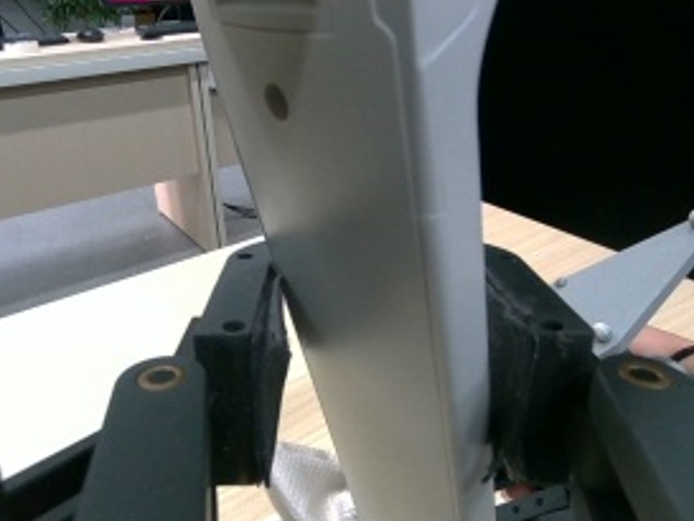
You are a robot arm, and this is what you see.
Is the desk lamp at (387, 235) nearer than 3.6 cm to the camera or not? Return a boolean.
False
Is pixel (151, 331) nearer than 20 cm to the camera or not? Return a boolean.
False
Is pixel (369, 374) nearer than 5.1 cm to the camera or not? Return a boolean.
False
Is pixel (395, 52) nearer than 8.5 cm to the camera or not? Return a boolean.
True
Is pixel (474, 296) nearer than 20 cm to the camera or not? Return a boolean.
True
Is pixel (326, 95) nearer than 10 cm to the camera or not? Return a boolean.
True
